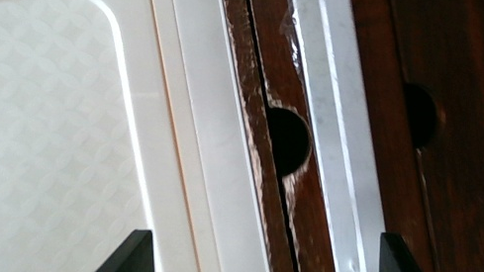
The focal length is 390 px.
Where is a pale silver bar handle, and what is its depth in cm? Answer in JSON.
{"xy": [335, 119], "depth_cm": 21.0}
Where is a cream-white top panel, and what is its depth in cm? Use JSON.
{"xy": [80, 101], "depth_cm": 21.9}
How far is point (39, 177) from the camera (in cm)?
21.5
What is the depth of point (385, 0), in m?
0.225
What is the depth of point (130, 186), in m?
0.221
